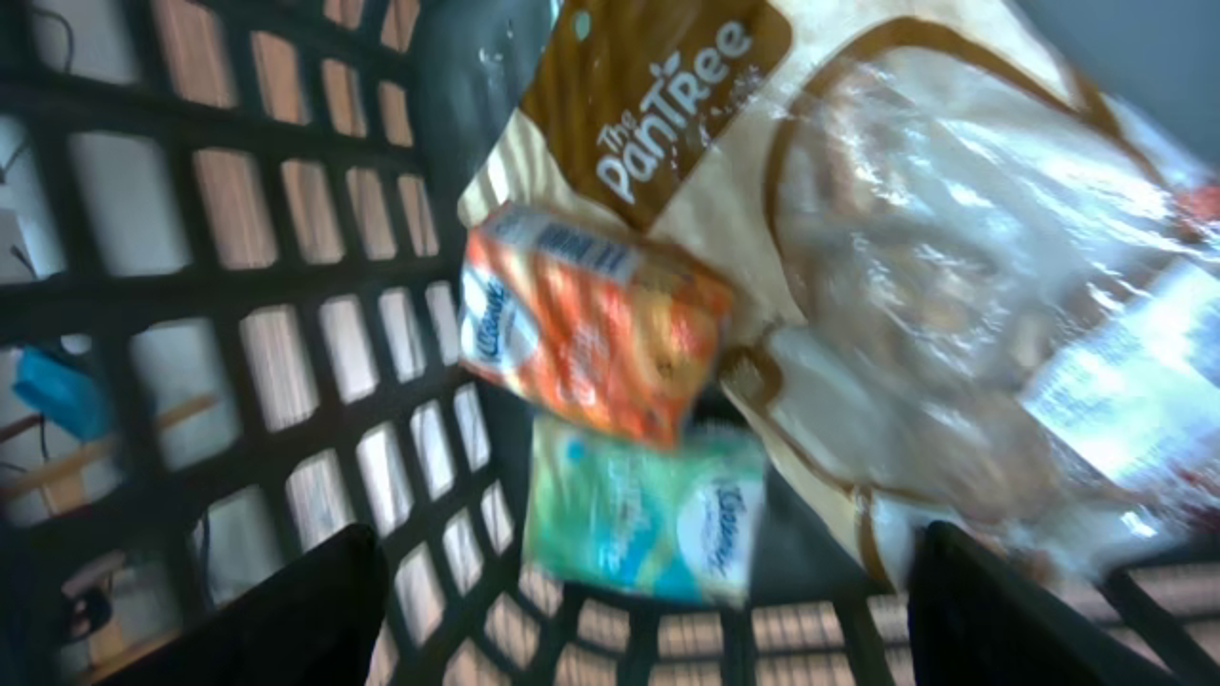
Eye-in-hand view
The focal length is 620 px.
Of the white sticker at column 1125, row 393 and the pale green packet at column 645, row 515, which sits deeper in the scene? pale green packet
